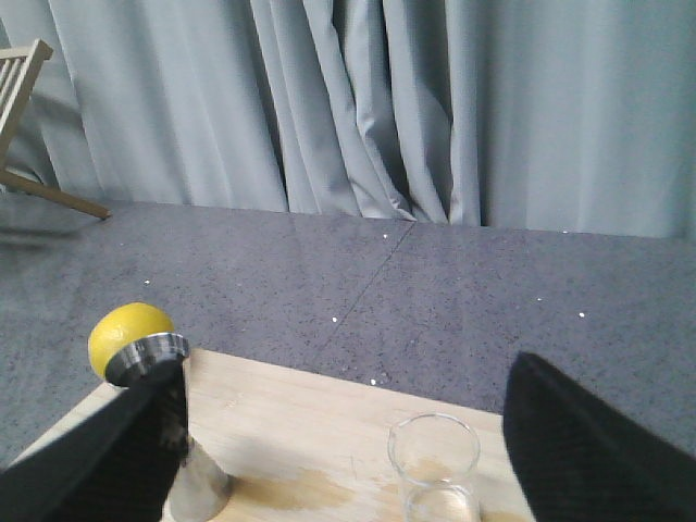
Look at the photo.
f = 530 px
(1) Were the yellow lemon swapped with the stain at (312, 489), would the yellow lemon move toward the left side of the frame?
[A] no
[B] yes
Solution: A
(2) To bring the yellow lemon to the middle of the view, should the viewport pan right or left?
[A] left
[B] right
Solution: A
